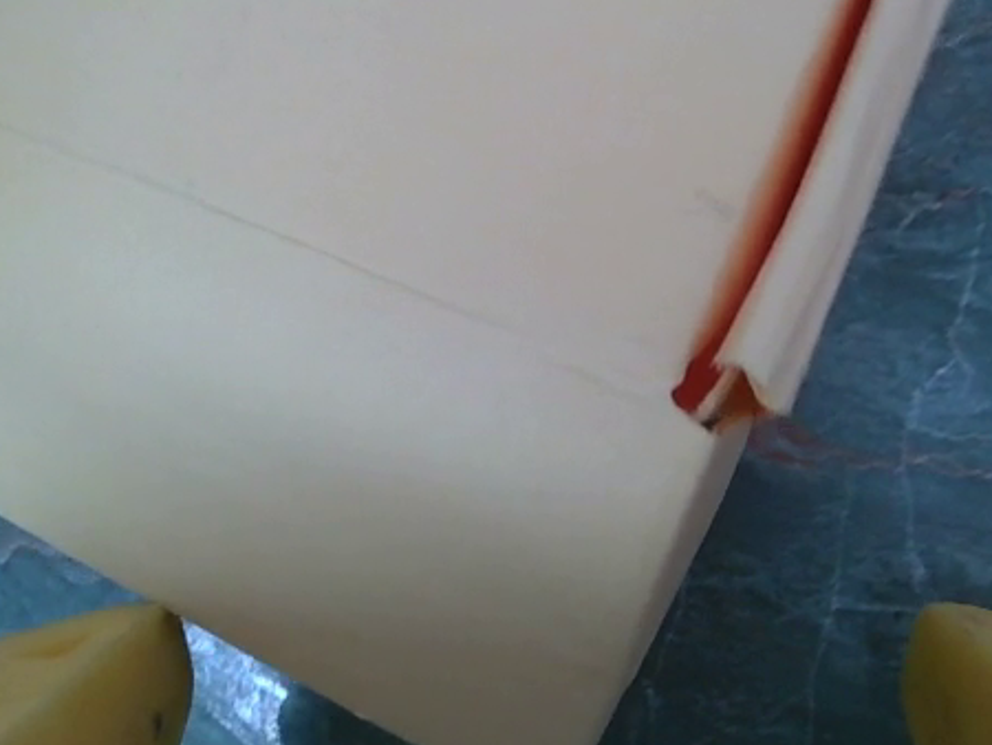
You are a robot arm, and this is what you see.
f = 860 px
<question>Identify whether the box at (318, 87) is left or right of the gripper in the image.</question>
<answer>left</answer>
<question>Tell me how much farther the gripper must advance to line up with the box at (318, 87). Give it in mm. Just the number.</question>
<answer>27</answer>
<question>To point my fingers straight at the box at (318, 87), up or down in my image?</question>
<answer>up</answer>
